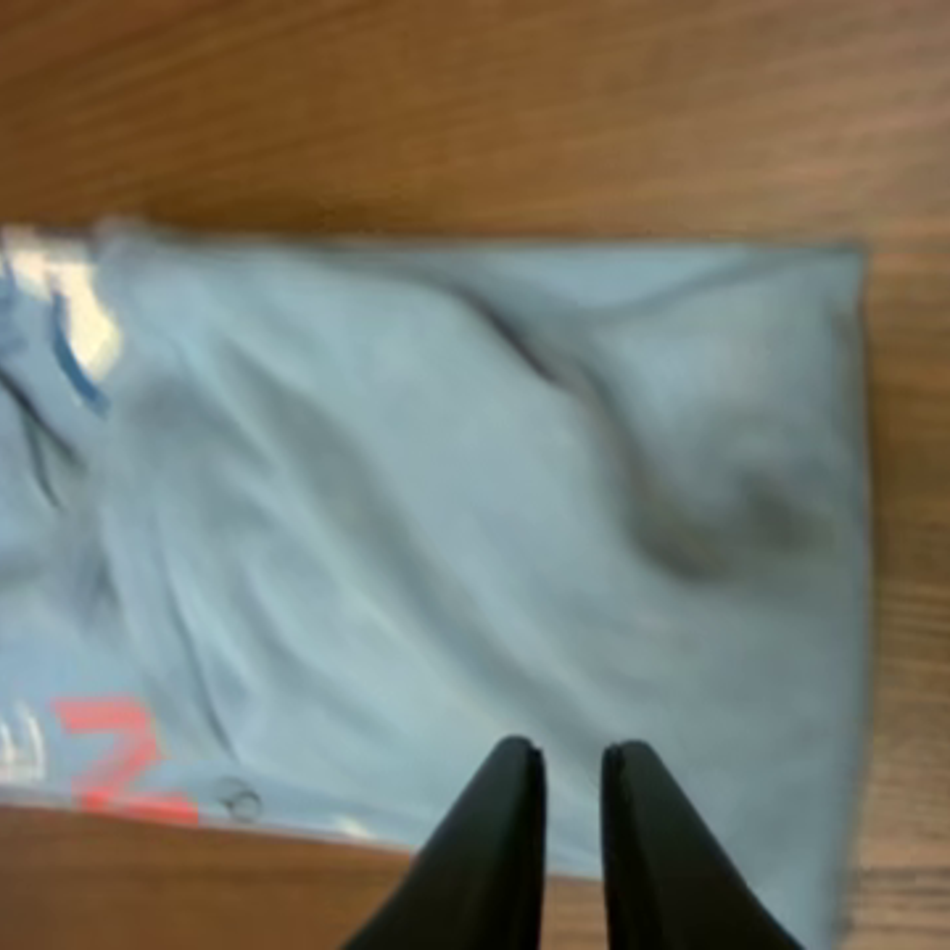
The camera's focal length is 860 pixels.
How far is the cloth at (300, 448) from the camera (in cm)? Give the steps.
Actual size ≈ 19.6 cm
Opposite edges: (288, 831), (307, 242)
Size in the image = √((307 − 288)² + (831 − 242)²) = 589 px
Distance = focal length × actual size / size in the image = 860 × 19.6 / 589 = 28.6 cm
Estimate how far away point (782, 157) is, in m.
0.21
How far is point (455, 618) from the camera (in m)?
0.25
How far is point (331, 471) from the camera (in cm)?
25.4
